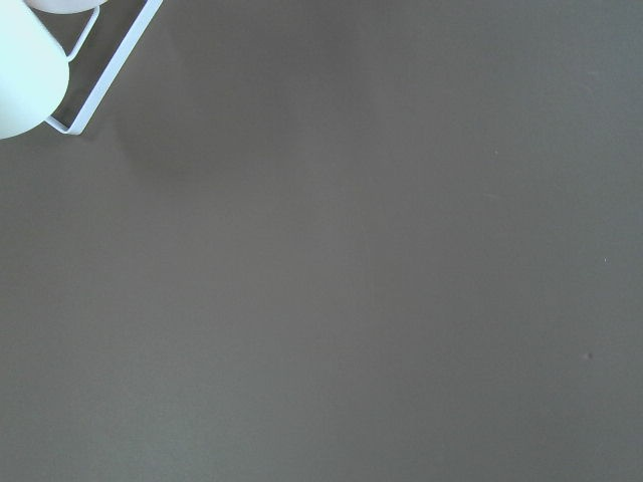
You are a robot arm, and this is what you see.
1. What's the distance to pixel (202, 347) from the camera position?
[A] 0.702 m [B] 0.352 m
B
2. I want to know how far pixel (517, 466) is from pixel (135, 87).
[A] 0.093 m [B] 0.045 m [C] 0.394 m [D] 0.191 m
C
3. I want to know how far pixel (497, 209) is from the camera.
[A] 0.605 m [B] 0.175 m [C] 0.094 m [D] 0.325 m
D
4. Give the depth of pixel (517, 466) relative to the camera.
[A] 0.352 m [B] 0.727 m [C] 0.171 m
A
